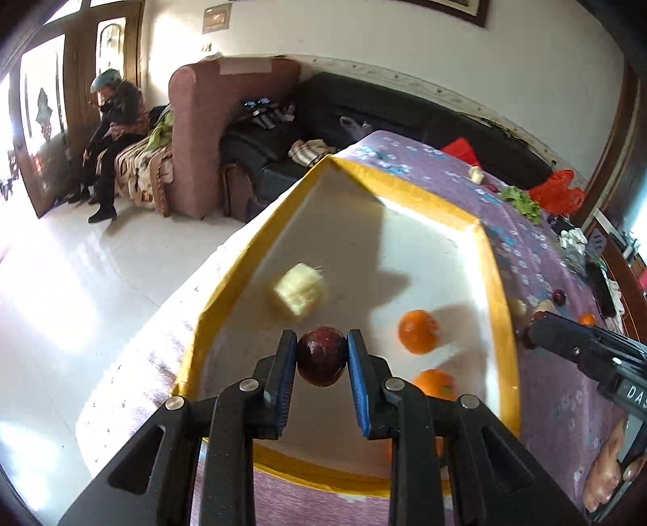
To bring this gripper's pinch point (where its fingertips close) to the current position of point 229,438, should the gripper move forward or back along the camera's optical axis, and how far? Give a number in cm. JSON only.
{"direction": "back", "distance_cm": 7.8}

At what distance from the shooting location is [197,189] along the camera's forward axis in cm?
115.9

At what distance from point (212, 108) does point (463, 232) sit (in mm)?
1162

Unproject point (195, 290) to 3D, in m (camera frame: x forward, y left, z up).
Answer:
(0.186, 0.104, -0.015)

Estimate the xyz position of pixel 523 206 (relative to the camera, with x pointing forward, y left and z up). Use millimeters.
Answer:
(422, -469, 153)

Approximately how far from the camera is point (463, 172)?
1.746ft

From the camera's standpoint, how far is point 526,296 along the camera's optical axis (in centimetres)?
26.2

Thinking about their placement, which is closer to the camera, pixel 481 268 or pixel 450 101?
pixel 481 268

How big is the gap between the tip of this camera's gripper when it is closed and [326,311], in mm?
60

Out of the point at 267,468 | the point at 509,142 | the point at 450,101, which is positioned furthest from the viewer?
the point at 450,101

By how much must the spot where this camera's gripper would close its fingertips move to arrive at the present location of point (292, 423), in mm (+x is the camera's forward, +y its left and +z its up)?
(0, 18, -57)

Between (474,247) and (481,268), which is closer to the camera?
(481,268)

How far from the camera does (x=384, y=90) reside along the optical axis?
45.96 inches

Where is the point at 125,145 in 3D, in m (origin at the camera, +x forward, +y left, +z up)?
(1.197, 1.422, 0.920)

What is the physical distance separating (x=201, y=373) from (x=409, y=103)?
157.3cm

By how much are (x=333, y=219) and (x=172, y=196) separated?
1.37 metres

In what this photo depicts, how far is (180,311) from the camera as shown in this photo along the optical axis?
17.0cm

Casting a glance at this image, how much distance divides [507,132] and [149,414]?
194.4 centimetres

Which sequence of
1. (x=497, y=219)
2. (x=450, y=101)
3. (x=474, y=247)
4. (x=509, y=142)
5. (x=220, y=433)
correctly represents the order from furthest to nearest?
(x=450, y=101), (x=509, y=142), (x=497, y=219), (x=474, y=247), (x=220, y=433)

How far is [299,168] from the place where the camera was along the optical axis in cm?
108.1

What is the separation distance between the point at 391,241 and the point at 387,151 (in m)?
0.33

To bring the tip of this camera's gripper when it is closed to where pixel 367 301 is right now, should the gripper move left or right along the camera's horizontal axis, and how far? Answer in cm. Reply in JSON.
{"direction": "right", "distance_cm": 3.9}

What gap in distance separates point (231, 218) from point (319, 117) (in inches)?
32.04

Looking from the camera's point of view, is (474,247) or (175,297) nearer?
(175,297)

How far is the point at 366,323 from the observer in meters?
0.19

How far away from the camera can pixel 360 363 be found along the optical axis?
3.57 inches

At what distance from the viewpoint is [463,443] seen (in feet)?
0.16
